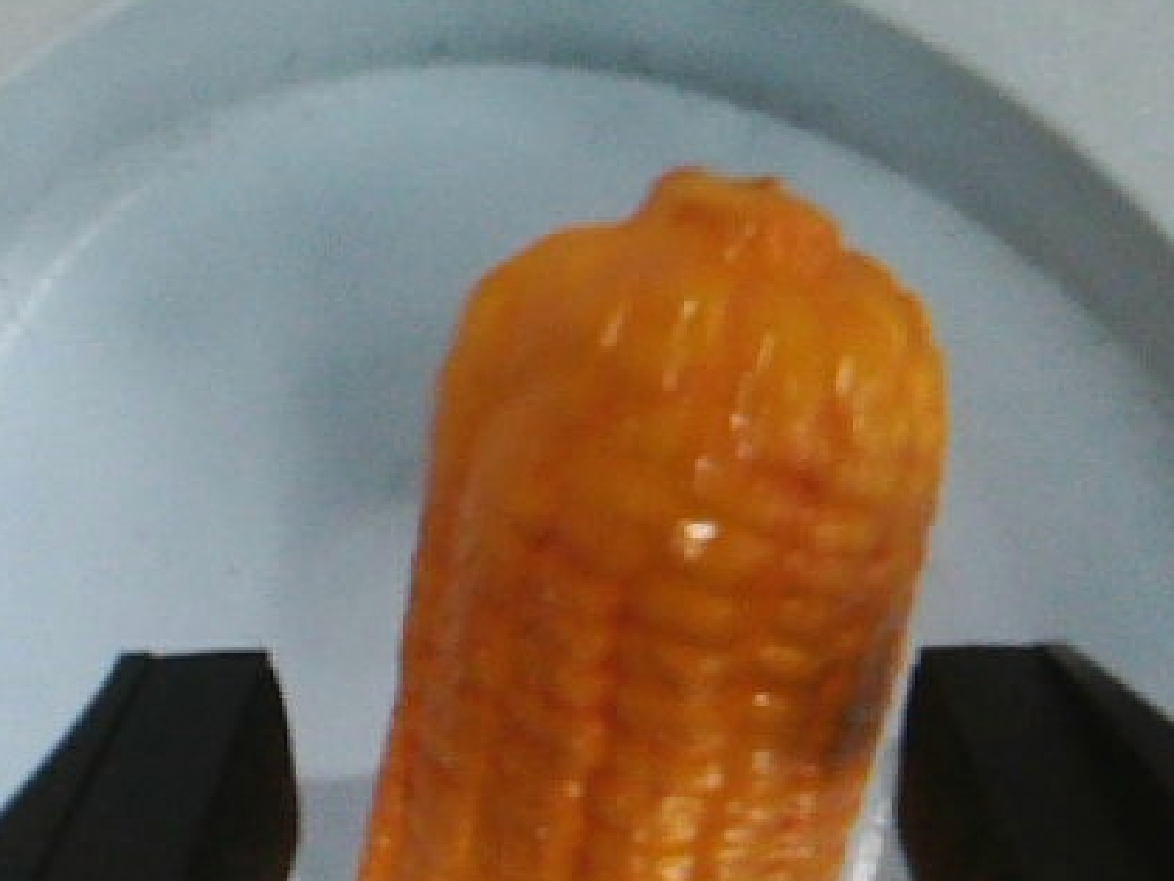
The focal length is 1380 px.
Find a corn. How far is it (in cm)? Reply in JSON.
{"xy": [693, 412], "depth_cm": 10.6}
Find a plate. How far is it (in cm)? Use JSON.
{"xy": [99, 412], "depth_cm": 17.4}
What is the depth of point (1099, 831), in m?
0.092
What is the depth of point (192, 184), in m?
0.167
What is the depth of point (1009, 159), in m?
0.138
